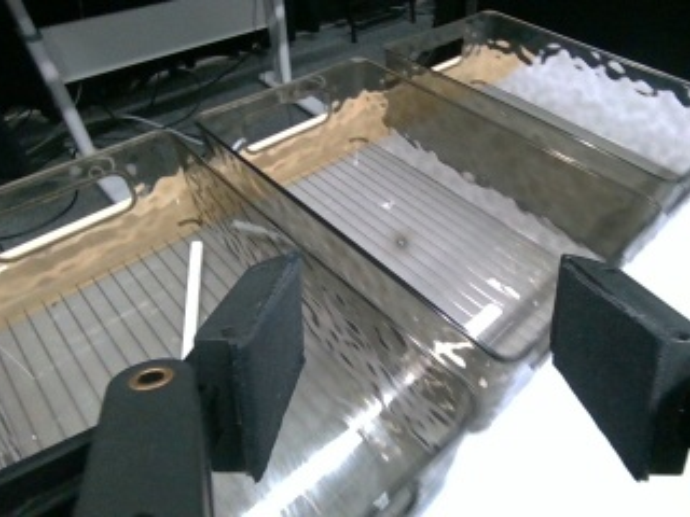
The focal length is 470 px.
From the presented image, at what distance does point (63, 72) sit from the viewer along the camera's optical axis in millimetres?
1427

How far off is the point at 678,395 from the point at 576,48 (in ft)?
1.448

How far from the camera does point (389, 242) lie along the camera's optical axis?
0.343 metres

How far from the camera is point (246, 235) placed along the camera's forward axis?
29.7 centimetres

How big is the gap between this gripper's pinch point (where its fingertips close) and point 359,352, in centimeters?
13.9

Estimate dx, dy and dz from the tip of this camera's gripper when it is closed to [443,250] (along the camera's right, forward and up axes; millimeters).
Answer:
(51, 222, 13)

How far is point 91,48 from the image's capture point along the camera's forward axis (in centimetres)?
143.4

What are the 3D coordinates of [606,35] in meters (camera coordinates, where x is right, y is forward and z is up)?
(0.399, 0.675, 0.341)

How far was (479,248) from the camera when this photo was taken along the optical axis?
335 millimetres

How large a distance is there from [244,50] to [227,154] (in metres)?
2.044

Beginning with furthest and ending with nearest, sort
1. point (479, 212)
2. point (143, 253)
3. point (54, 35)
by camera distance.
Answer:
point (54, 35), point (479, 212), point (143, 253)

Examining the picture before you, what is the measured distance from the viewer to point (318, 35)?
228.4 centimetres

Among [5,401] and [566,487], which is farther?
[5,401]

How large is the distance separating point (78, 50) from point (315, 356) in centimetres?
151.3

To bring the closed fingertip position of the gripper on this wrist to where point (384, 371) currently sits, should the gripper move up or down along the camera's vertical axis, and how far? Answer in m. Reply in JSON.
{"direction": "down", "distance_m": 0.049}

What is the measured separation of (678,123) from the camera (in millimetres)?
375

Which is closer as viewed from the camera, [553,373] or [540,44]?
[553,373]

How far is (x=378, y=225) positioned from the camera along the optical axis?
35.5 cm

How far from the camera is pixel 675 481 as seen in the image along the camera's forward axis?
224 mm

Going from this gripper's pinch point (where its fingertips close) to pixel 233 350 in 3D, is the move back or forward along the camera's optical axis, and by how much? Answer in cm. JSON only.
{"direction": "back", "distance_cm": 4.1}

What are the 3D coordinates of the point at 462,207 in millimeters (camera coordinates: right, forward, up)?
(94, 367, 40)

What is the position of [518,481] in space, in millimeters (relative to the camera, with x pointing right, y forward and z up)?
(88, 228, -113)

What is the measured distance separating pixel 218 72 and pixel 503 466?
206.5 centimetres

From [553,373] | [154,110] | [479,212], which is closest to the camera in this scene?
[553,373]

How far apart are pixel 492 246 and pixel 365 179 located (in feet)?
0.400

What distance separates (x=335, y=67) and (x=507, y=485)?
0.318 meters
